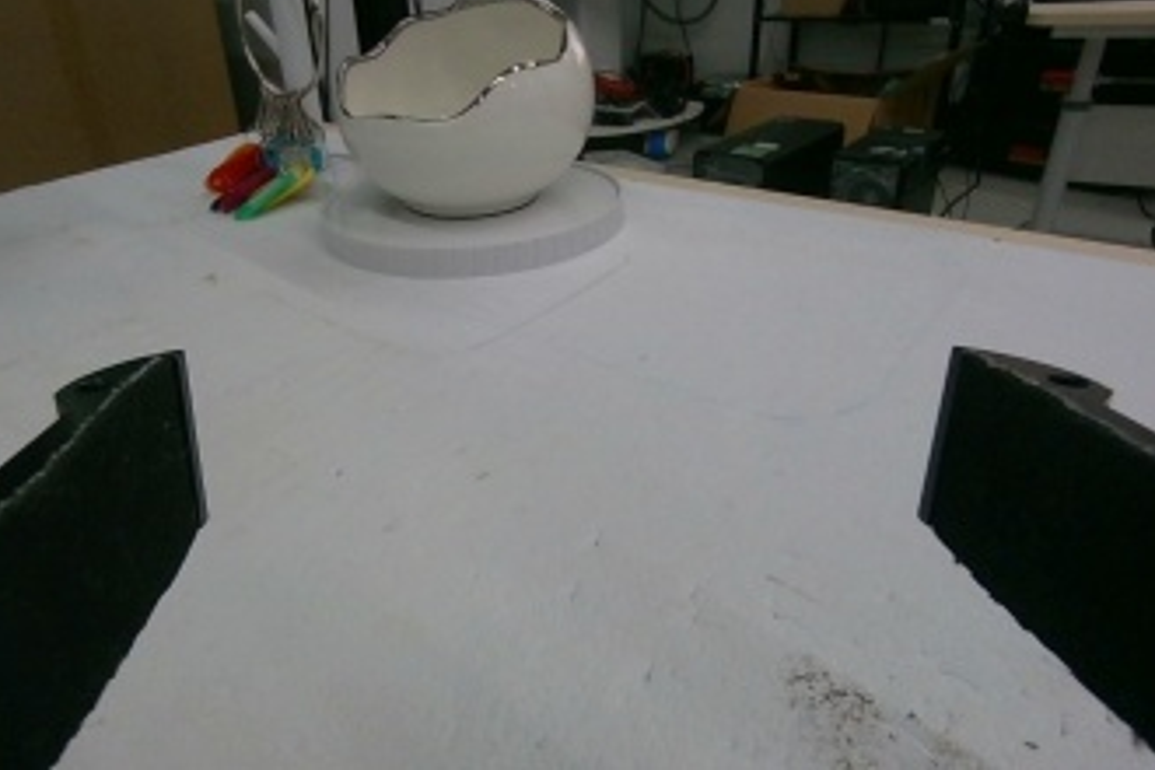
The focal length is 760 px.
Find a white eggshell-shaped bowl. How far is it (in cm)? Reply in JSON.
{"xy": [502, 106], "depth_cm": 34.6}
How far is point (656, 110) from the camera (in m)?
3.197
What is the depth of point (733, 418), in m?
0.241
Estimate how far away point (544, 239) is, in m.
0.361
